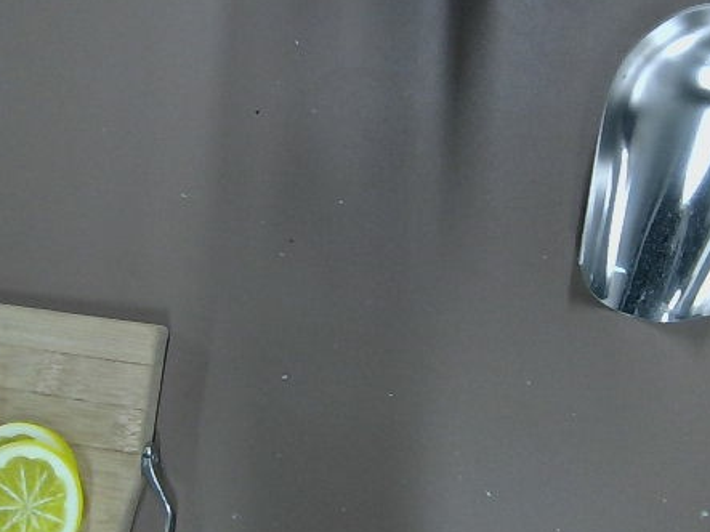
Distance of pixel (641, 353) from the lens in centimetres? About 36.4 centimeters
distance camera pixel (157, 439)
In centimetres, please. About 38.8 centimeters
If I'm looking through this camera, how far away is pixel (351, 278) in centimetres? About 38.5 centimeters
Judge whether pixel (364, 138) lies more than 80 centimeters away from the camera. No
